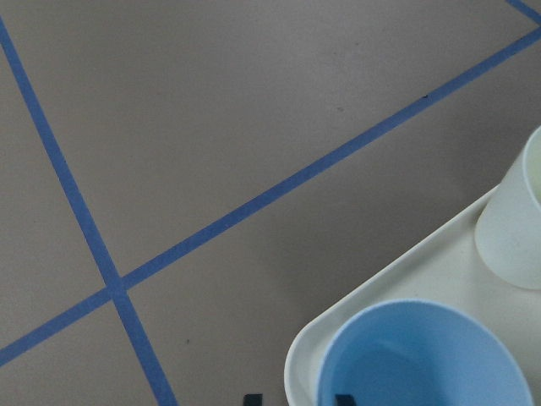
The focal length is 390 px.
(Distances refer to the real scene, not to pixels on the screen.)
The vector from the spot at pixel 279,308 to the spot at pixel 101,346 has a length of 4.4in.
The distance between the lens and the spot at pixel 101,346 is 9.5in.
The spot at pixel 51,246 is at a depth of 10.8in.
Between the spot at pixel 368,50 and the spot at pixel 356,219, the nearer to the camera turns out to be the spot at pixel 356,219.
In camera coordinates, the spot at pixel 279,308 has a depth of 9.6in.
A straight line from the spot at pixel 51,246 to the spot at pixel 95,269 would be 1.5in long.
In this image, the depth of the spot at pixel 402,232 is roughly 10.2in.
